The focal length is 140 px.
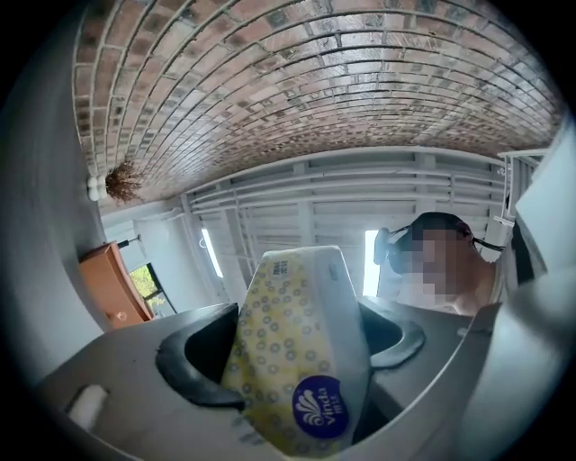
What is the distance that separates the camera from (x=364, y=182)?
1.247 m

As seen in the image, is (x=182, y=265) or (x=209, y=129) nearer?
(x=209, y=129)

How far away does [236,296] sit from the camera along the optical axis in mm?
3179

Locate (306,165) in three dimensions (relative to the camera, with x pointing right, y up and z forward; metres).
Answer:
(0.229, 0.846, 1.651)

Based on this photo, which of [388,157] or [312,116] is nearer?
[312,116]

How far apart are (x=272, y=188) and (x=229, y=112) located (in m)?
1.249

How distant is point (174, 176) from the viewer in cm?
109.4

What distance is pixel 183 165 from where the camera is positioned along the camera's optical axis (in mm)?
864

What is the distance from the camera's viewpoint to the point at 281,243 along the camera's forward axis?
228.6 centimetres

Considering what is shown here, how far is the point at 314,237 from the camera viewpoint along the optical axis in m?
2.012

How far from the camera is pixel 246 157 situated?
1080 mm

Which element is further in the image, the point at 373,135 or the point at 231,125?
the point at 373,135

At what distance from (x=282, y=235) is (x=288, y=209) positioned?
1.498ft

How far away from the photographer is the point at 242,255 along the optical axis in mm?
2620

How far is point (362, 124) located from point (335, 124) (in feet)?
0.529

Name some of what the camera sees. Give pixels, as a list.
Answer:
- tissue pack (301,347)

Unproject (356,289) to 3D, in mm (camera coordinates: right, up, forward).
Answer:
(1114, -968, 1988)

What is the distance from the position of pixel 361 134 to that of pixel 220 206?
83.88 inches
